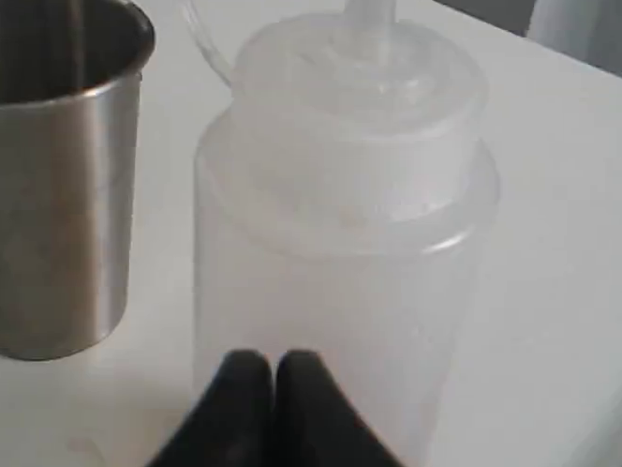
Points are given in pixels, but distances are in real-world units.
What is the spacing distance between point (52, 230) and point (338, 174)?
14.1cm

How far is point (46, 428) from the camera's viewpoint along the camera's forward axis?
0.955 ft

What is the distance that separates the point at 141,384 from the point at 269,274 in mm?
161

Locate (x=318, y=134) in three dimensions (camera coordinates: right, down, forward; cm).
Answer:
(0.1, -1.9, 16.1)

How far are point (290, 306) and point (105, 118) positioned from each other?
11.2 centimetres

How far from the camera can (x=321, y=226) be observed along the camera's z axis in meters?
0.165

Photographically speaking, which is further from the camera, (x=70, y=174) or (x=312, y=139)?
(x=70, y=174)

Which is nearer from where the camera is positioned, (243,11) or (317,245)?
(317,245)

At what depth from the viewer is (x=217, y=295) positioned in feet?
0.607

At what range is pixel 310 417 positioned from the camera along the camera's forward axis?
0.095 meters

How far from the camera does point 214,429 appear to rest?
9.1cm

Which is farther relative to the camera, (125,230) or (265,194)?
(125,230)

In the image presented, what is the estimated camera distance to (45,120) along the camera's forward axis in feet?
0.783

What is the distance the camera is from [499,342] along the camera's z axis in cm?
35.6

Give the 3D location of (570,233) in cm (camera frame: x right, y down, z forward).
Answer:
(12.7, 0.0, 42.1)

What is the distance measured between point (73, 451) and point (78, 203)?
0.087m

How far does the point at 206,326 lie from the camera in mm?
198

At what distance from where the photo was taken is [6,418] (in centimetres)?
29.2

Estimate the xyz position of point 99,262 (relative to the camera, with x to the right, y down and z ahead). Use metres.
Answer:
(-0.075, 0.010, 0.296)

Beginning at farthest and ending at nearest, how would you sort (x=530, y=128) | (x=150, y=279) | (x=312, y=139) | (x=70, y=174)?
(x=530, y=128), (x=150, y=279), (x=70, y=174), (x=312, y=139)

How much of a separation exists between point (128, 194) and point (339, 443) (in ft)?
0.733

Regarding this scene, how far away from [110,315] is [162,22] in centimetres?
27.7

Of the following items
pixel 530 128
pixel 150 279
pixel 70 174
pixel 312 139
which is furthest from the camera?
pixel 530 128
